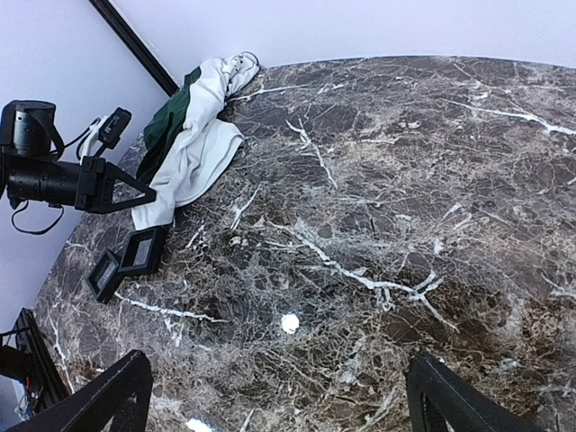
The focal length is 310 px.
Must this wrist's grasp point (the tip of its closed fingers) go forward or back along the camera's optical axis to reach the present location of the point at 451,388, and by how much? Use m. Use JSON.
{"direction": "back", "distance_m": 0.027}

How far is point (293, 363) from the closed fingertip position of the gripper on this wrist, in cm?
17.6

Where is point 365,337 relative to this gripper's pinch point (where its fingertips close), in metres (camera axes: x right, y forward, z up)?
(0.071, 0.143, -0.049)

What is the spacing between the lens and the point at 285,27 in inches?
19.26

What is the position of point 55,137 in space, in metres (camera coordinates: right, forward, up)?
(-0.281, 0.307, 0.099)

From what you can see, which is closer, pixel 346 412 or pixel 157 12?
pixel 346 412

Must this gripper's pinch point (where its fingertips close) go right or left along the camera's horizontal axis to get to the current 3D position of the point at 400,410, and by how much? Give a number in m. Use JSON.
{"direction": "right", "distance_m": 0.091}

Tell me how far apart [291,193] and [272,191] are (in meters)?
0.028

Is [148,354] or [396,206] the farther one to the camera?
[148,354]

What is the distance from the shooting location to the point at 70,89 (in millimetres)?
590

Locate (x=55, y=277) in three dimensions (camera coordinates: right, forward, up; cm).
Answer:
(-49.2, 54.4, -13.4)

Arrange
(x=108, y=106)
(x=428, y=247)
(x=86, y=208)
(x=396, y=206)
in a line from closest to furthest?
(x=428, y=247), (x=396, y=206), (x=86, y=208), (x=108, y=106)

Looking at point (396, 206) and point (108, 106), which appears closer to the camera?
point (396, 206)

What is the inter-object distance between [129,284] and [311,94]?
0.406 m

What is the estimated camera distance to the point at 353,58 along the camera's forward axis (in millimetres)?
477

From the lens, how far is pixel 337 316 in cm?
25.9

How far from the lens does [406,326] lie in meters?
0.227

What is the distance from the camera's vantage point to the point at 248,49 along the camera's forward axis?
1.897 feet

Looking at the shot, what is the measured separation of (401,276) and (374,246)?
41 mm

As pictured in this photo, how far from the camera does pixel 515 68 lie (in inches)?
12.18

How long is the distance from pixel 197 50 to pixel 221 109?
243 millimetres

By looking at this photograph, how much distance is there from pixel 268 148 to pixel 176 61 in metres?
0.488

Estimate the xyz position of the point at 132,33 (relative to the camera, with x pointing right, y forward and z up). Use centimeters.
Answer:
(-39.0, 65.5, 48.5)

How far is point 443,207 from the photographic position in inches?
10.52

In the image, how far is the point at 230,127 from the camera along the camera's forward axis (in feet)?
1.492

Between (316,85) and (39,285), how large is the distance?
74.8 cm

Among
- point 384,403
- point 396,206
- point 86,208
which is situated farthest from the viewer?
point 86,208
